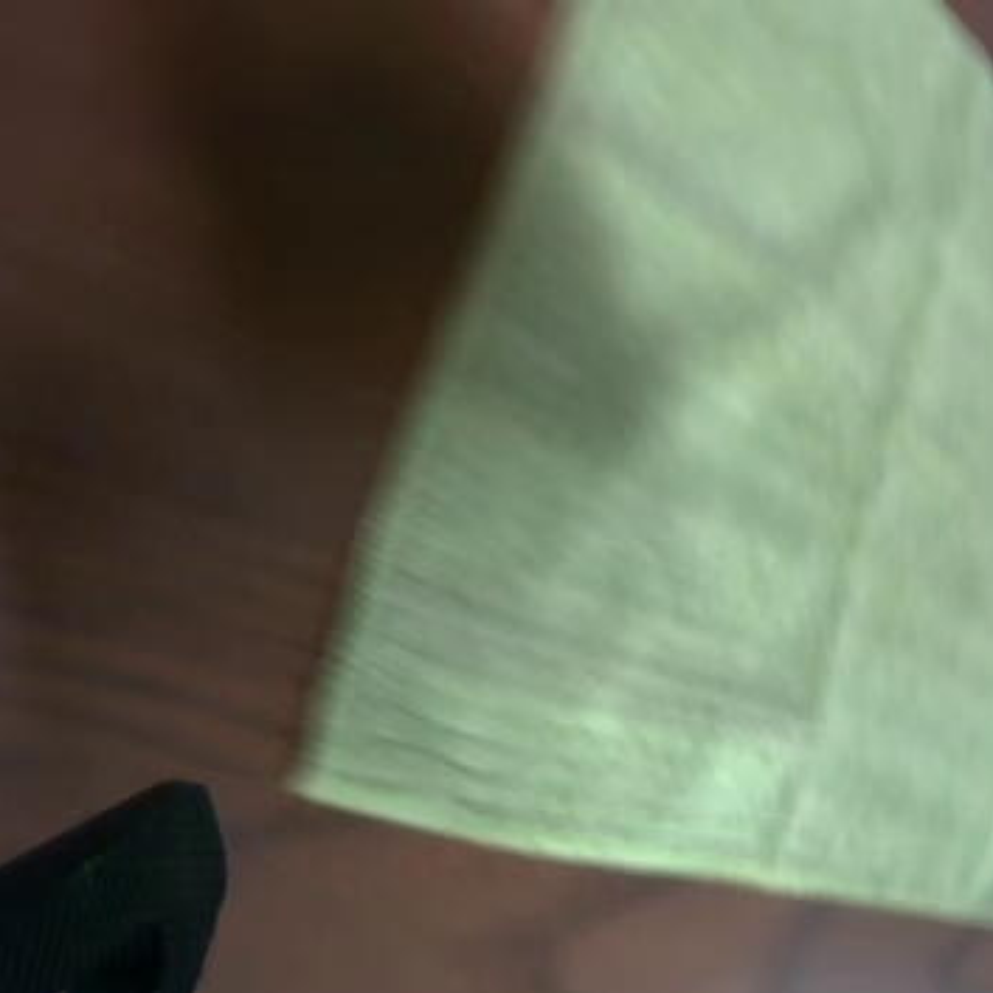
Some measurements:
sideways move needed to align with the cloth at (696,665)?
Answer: right by 0.019 m
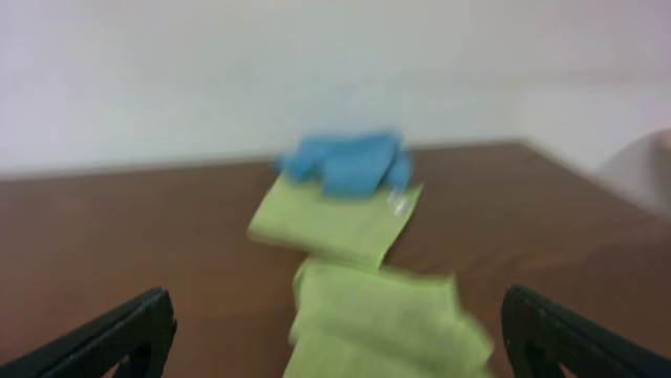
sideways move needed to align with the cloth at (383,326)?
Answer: right by 0.041 m
